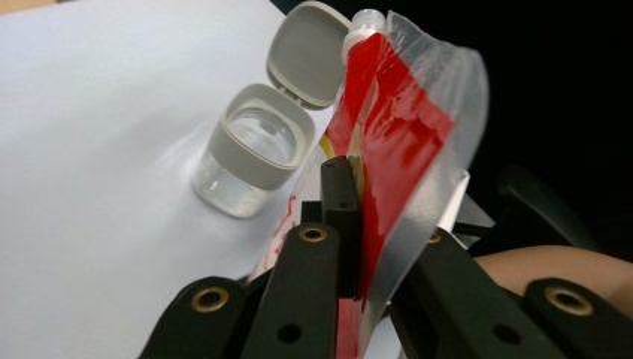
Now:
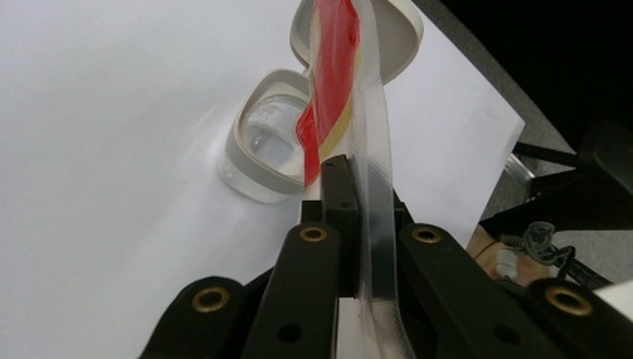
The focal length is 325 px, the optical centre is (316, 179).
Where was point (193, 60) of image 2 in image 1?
[174, 96]
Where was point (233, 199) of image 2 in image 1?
[206, 212]
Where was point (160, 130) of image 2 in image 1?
[140, 147]
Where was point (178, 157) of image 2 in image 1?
[155, 171]
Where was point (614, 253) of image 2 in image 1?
hidden
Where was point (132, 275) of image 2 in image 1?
[95, 278]
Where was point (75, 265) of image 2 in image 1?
[32, 264]
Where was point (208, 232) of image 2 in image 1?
[179, 241]
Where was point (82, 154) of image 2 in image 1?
[60, 159]
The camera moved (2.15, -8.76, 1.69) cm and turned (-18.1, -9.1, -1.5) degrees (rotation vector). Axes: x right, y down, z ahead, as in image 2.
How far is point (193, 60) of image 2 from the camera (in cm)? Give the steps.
In image 1: (174, 96)
Lens distortion: small
With the camera's turn undone = (174, 96) rotated by (18.1, 9.1, 1.5) degrees = (221, -22)
Parallax in y = -22 - 60 = -82 px
Pixels from centre = -22 - 179 = -201 px
Depth = (focal length * move down - pixels from centre * move ahead) / parallax = (325 * (-8.76) - (-201) * 1.69) / (-82) = (-2847 - (-339.69)) / (-82) = -2507.31 / (-82) = 30.6 cm
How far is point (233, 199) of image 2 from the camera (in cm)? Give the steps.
In image 1: (206, 212)
Lens distortion: small
With the camera's turn undone = (206, 212) rotated by (18.1, 9.1, 1.5) degrees = (260, 106)
Parallax in y = 106 - 199 = -93 px
Pixels from centre = 106 - 179 = -73 px
Depth = (focal length * move down - pixels from centre * move ahead) / parallax = (325 * (-8.76) - (-73) * 1.69) / (-93) = (-2847 - (-123.37)) / (-93) = -2723.63 / (-93) = 29.3 cm
